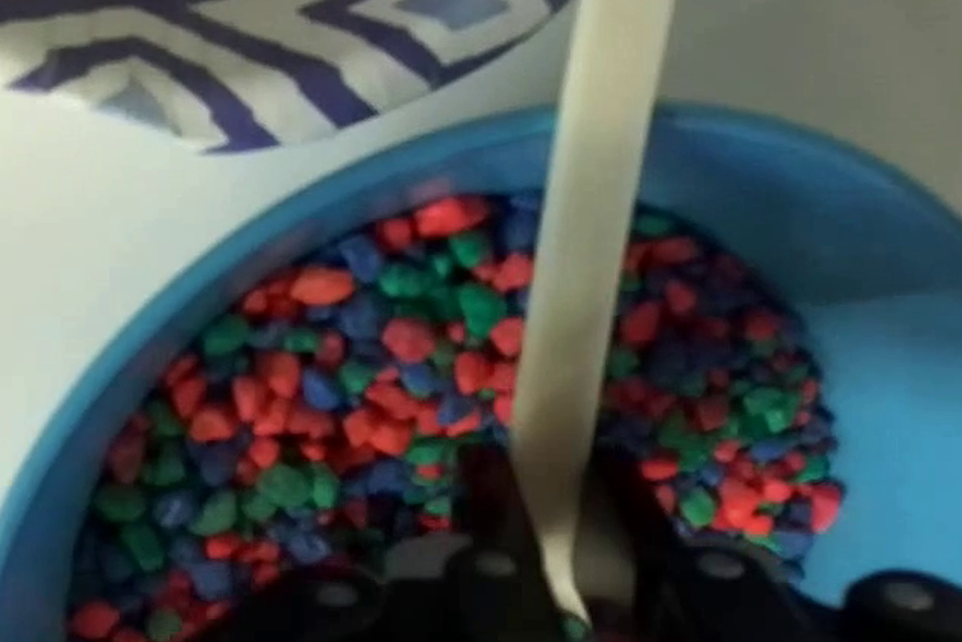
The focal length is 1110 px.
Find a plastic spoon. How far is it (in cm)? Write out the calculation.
Position in the image: (594, 204)
Endpoints: (532, 284), (617, 297)
Size in the image = √((617 - 532)² + (297 - 284)²) = 86 px
Physical size ≈ 1.2 cm
Depth = focal length · physical size / size in the image = 1110 · 1.2 / 86 = 15.5 cm
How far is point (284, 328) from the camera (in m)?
0.162
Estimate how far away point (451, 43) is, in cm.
15.8
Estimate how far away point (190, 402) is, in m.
0.162
